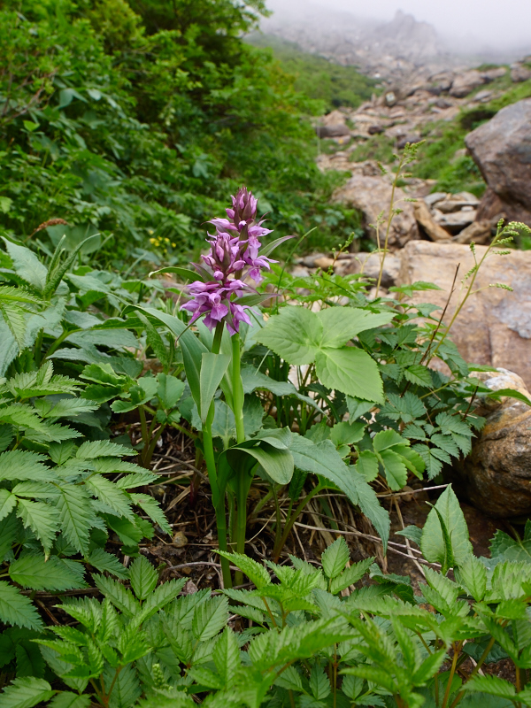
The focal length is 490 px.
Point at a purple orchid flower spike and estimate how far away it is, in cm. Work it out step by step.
Location: (229, 266)
Endpoints: (211, 328), (250, 192)
Size in the image = sqrt((250 - 211)**2 + (328 - 192)**2) = 141 px
Actual size ~ 9.7 cm
Depth = focal length * actual size / size in the image = 490 * 9.7 / 141 = 33.7 cm
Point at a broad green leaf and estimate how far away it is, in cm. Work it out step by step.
Location: (341, 479)
Endpoints: (294, 434), (389, 525)
Size in the image = sqrt((389 - 294)**2 + (525 - 434)**2) = 132 px
Actual size ~ 8.8 cm
Depth = focal length * actual size / size in the image = 490 * 8.8 / 132 = 32.7 cm
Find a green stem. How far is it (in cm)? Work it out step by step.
Location: (213, 473)
Endpoints: (216, 327), (224, 585)
Size in the image = sqrt((224 - 216)**2 + (585 - 327)**2) = 258 px
Actual size ~ 17.7 cm
Depth = focal length * actual size / size in the image = 490 * 17.7 / 258 = 33.6 cm
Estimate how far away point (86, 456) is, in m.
0.298
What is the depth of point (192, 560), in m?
0.385
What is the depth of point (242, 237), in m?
0.344
